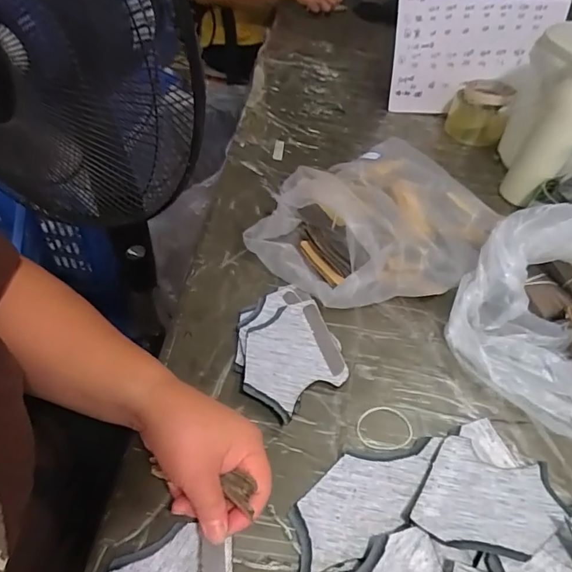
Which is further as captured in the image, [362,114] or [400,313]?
[362,114]

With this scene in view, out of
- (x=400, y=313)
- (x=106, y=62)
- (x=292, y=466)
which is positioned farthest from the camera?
(x=400, y=313)

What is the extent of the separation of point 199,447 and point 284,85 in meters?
0.796

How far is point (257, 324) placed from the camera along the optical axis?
1.592ft

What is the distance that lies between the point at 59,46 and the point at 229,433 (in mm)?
382

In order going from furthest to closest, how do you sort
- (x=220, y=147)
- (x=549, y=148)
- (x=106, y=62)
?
1. (x=220, y=147)
2. (x=549, y=148)
3. (x=106, y=62)

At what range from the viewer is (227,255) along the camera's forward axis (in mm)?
564

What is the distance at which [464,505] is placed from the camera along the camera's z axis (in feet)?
1.234

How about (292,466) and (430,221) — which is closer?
(292,466)

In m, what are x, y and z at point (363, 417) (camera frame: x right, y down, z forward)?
(0.074, 0.127, 0.436)

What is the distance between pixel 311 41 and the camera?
41.00 inches

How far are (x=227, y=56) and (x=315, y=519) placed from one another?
1196 mm

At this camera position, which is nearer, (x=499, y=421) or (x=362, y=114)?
(x=499, y=421)

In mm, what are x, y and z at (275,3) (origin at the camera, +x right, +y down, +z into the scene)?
(-26, -687, 1116)

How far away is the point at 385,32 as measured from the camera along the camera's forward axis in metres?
1.148

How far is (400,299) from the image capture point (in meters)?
0.538

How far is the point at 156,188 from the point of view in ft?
1.763

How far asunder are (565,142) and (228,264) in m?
0.506

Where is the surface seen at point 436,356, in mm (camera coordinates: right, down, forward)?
(164, 78, 497)

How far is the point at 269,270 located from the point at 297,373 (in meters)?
0.139

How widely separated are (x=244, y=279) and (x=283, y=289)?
5.0 centimetres

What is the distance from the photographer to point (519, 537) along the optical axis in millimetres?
356

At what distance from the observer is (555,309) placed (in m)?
0.552
